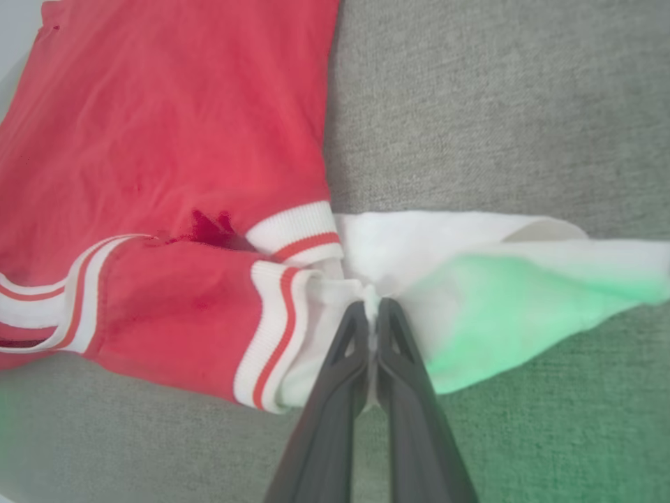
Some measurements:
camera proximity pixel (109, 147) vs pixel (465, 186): Pixel (465, 186).
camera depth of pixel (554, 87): 101 millimeters.
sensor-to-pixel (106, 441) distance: 199 millimeters.
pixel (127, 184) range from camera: 181 millimeters.
